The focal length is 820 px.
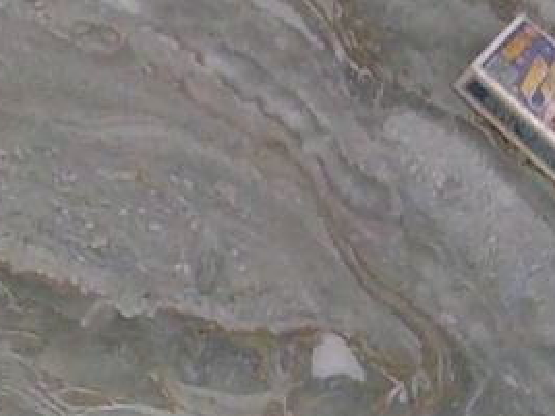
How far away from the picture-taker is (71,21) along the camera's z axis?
0.327 meters

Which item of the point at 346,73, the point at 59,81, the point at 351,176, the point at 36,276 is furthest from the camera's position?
the point at 346,73

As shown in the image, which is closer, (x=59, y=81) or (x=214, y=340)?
(x=214, y=340)

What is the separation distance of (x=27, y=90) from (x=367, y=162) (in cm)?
14.6

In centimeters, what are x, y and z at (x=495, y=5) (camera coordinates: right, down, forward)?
(11.7, -11.0, 44.5)

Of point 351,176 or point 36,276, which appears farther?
point 351,176

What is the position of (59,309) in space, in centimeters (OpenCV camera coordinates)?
(-7.4, 3.4, 27.0)

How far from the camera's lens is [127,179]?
0.304 m

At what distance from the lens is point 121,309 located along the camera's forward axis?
0.917 ft

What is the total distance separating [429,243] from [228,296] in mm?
98

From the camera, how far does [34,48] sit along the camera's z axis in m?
0.314

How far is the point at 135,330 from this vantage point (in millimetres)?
278

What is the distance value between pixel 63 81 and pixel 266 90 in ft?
0.290

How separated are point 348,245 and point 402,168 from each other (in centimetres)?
5.2

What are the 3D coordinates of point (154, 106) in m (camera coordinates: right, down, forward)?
(-0.050, -0.041, 0.324)

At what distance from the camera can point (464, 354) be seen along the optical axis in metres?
0.330

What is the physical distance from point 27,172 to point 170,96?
71 millimetres

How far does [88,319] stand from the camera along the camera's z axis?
0.272 m

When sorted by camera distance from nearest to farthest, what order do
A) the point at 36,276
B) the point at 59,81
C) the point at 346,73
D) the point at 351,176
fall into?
the point at 36,276 → the point at 59,81 → the point at 351,176 → the point at 346,73

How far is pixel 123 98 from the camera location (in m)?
0.319

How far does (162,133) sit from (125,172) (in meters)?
0.025

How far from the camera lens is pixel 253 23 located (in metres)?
0.367
